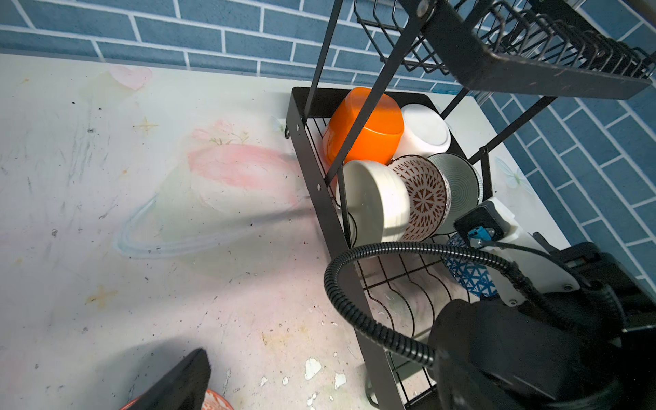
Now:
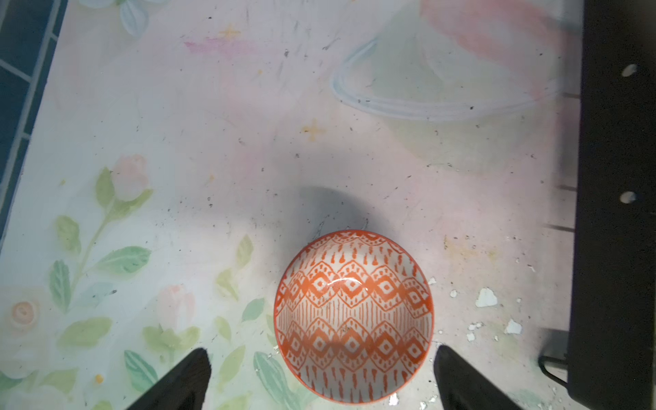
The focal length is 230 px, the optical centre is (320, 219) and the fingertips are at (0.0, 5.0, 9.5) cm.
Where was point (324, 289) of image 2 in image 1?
out of view
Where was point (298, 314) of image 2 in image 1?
out of view
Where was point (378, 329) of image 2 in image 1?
out of view
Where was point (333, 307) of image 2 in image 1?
out of view
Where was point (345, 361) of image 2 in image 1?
out of view
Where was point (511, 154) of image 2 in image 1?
[290, 247]
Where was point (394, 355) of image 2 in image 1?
out of view
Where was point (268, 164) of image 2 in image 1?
[45, 356]
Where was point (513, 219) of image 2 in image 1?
[308, 293]
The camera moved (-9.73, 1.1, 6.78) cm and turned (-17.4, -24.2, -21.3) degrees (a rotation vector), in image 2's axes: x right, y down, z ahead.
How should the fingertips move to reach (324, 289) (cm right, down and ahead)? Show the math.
Match in image 1: out of view, so can't triangulate
Depth ~ 19.4 cm
Right of the camera ~ 0.4 cm
Down from the camera ~ 5.5 cm
Offset = (right, down, depth) - fingertips = (0.4, 5.5, 19.4) - (0.0, 5.0, 9.5) = (0.4, 0.5, 9.9) cm
Between the fingers? no
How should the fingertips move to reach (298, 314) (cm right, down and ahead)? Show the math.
Match in image 1: out of view, so can't triangulate
Depth ~ 18.2 cm
Right of the camera ~ -1.7 cm
Down from the camera ~ 7.0 cm
Offset = (right, down, depth) - fingertips = (-1.7, 7.0, 18.2) - (0.0, 5.0, 9.5) = (-1.7, 2.0, 8.7) cm
Between the fingers? no
